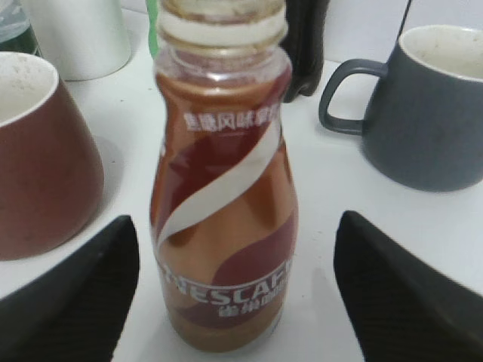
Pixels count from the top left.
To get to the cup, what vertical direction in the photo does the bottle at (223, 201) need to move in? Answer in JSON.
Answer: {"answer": "up"}
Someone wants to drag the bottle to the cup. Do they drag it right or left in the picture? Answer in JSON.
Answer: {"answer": "right"}
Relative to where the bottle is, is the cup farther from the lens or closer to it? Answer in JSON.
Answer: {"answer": "farther"}
